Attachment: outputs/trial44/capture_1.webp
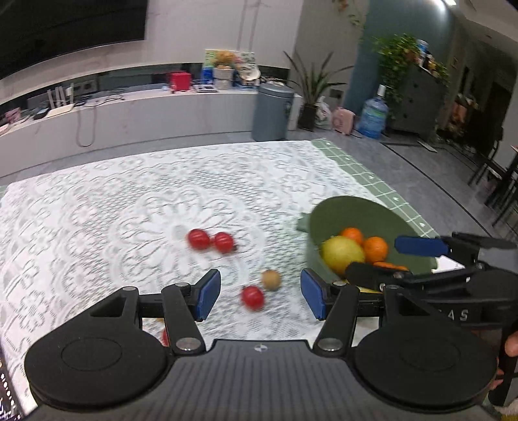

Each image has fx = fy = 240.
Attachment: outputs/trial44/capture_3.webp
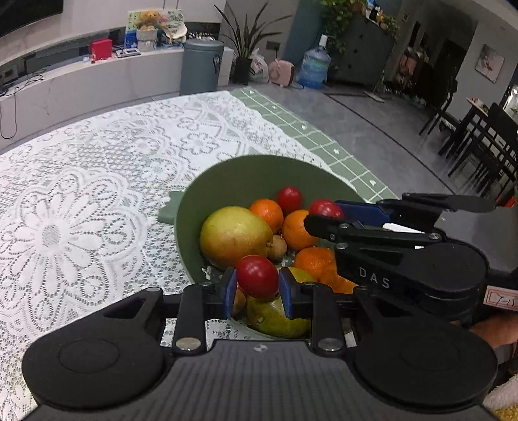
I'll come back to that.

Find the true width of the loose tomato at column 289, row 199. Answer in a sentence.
The width across the loose tomato at column 289, row 199 works out to 2.8 cm.
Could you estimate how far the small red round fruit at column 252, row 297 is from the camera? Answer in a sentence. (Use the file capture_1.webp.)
The scene depth at the small red round fruit at column 252, row 297 is 27.8 cm.
